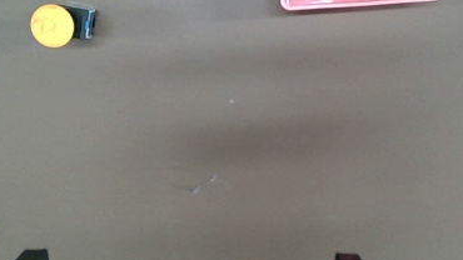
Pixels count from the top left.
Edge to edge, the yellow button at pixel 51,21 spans 0.04 m.
